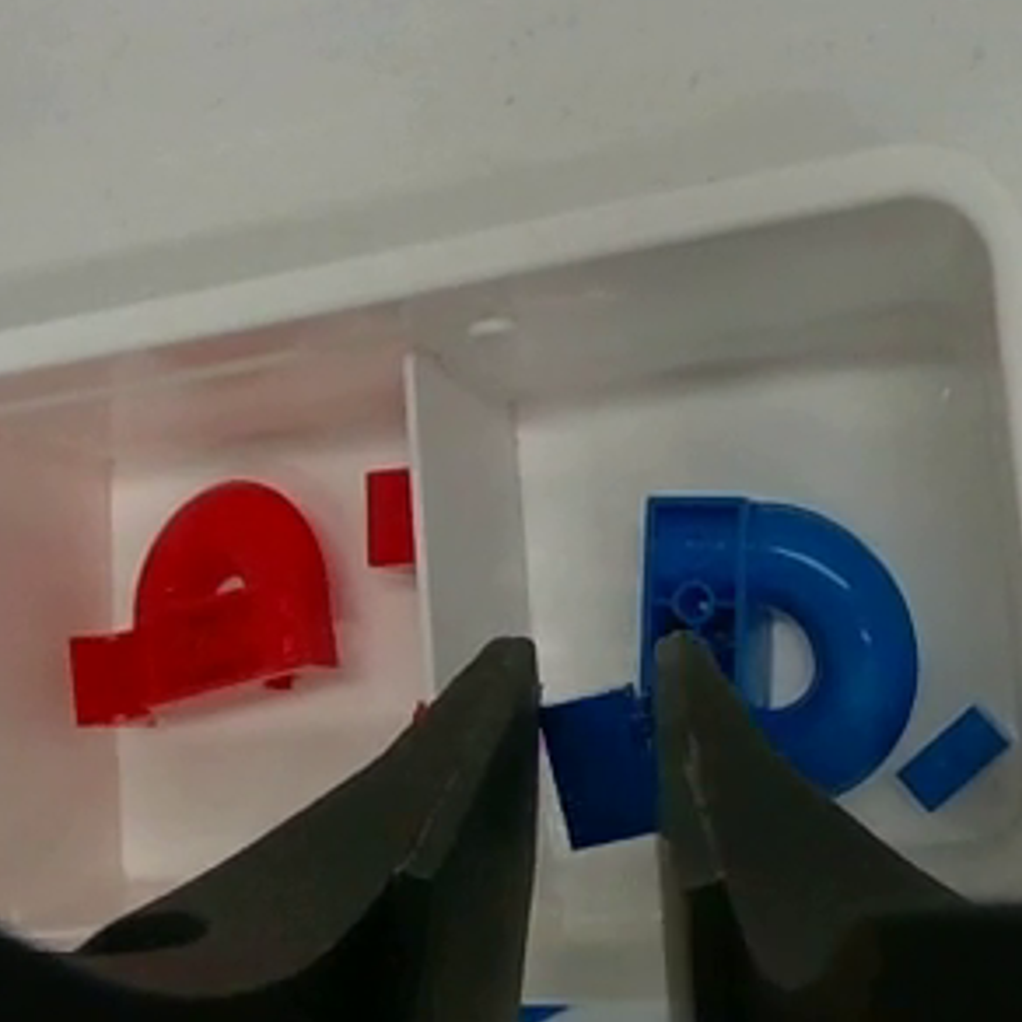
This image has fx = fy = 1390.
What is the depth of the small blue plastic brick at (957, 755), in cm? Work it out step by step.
Real span ≈ 1.6 cm
Edges: (911, 796), (995, 722)
Apparent span = √((995 - 911)² + (796 - 722)²) = 112 px
Distance = focal length × real span / apparent span = 1390 × 1.6 / 112 = 19.9 cm
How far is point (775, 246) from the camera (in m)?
0.18
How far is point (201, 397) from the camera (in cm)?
22.7
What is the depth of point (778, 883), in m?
0.08
